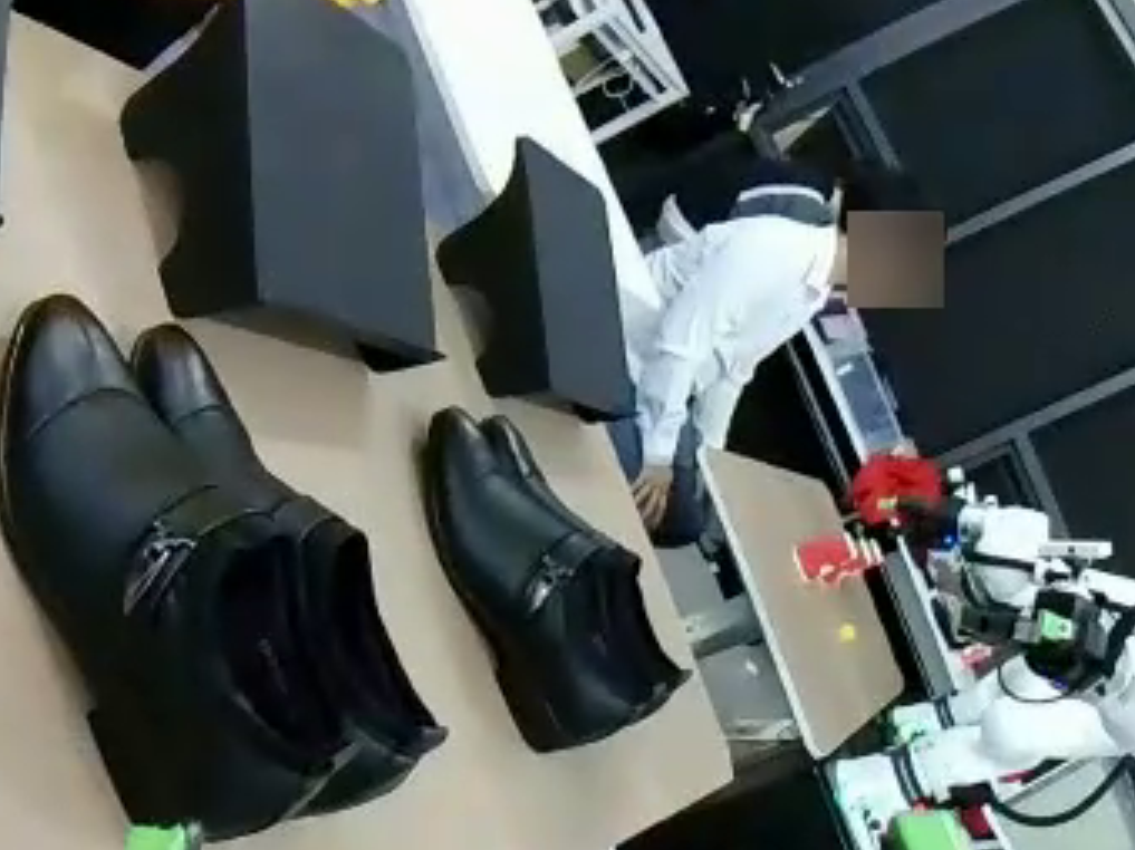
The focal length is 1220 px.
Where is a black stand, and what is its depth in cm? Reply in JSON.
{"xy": [534, 252], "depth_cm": 106.6}
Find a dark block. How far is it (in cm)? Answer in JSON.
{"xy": [279, 125], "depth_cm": 70.8}
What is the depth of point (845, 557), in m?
2.611
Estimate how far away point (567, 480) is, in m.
1.168
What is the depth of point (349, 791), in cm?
56.6
